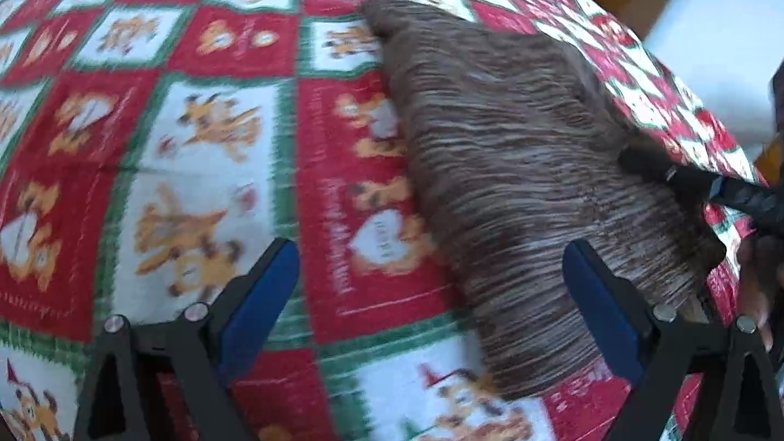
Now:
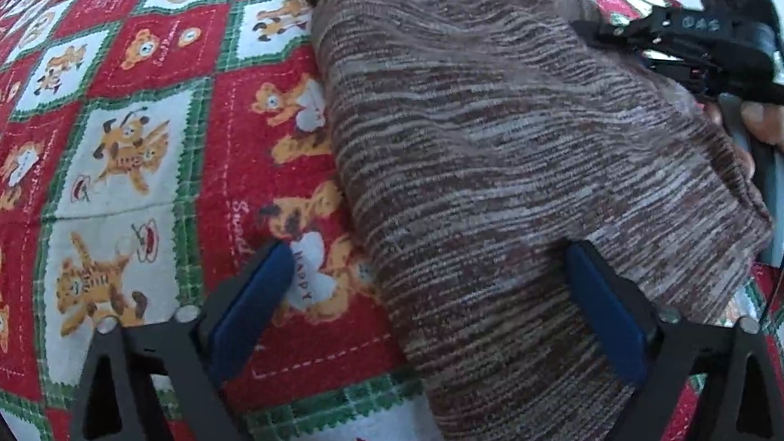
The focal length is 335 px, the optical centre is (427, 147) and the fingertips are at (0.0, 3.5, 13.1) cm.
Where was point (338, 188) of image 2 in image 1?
[410, 181]
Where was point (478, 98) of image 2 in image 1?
[509, 133]
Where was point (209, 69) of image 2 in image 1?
[290, 72]
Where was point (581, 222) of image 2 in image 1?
[579, 218]
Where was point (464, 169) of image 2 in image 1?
[502, 173]
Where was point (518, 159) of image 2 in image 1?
[536, 174]
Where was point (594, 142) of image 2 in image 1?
[587, 169]
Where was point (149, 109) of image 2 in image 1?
[236, 94]
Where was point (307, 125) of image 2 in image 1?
[382, 133]
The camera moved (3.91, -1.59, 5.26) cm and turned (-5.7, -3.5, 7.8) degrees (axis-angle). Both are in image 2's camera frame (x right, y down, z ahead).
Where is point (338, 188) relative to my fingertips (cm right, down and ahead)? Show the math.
In image 1: (410, 181)
Lens distortion: small
Without the rotation = (410, 181) rotated by (5.7, 3.5, -7.8) degrees = (433, 148)
Parallax in x = 433 - 338 = 95 px
Pixels from centre = 433 - 427 = 6 px
Depth = (focal length * move right - pixels from centre * move ahead) / parallax = (335 * 3.91 - 6 * 5.26) / 95 = (1309.85 - 31.56) / 95 = 1278.29 / 95 = 13.5 cm
Right of the camera = (x - centre x) * depth / focal length = (338 - 427) * 13.5 / 335 = -3.6 cm
Down from the camera = (y - centre y) * depth / focal length = (188 - 147) * 13.5 / 335 = 1.7 cm
From the fingertips = (right, down, depth) - fingertips = (-3.6, 1.7, 13.5) - (0.0, 3.5, 13.1) = (-3.6, -1.8, 0.4) cm
Would closing now pinch that exact spot? maybe
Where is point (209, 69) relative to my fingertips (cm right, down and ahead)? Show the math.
In image 1: (290, 72)
Lens distortion: too large to triangulate
Estimated depth: about 16.3 cm
Right of the camera: about -12.9 cm
Down from the camera: about -4.6 cm
From the fingertips = (right, down, depth) - fingertips = (-12.9, -4.6, 16.3) - (0.0, 3.5, 13.1) = (-12.9, -8.1, 3.2) cm
Would closing now pinch that exact spot? no
